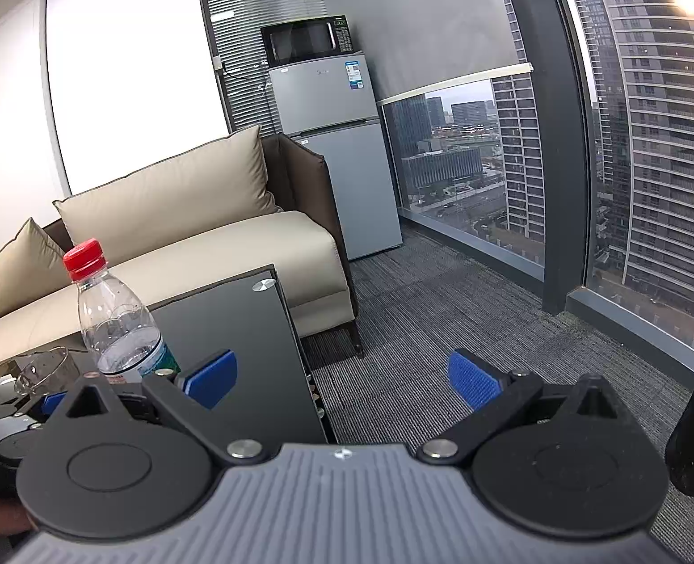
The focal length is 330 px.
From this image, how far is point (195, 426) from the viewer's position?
0.208ft

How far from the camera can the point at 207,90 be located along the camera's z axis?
4.165 ft

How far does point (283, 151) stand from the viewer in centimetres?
128.4

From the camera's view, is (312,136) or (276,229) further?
(312,136)

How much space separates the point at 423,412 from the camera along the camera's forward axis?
76.2cm

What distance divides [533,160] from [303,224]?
2.399ft

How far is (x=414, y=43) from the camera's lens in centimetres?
101.1

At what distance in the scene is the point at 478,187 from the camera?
3.791ft

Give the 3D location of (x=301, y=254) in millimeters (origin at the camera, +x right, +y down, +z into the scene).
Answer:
(-110, -67, 810)

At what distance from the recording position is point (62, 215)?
0.99m

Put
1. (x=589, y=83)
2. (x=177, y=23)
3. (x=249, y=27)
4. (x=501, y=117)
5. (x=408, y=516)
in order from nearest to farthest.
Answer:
(x=408, y=516)
(x=589, y=83)
(x=501, y=117)
(x=177, y=23)
(x=249, y=27)

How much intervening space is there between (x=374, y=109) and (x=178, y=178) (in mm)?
935

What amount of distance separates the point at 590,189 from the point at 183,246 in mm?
1317

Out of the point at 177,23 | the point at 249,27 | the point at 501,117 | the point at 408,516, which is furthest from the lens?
the point at 249,27

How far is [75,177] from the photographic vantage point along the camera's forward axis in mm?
1186

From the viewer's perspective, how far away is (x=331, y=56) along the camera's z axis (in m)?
1.28

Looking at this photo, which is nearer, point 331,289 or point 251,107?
point 331,289

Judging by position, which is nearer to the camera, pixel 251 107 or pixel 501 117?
pixel 501 117

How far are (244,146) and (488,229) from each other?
995 millimetres

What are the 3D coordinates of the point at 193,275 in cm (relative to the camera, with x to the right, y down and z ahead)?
(-38.2, -1.4, 76.7)

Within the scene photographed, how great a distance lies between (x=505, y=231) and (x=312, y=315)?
756 mm

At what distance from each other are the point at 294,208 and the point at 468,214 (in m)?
0.74

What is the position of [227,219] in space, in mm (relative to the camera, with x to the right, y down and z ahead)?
(-458, -239, 1209)
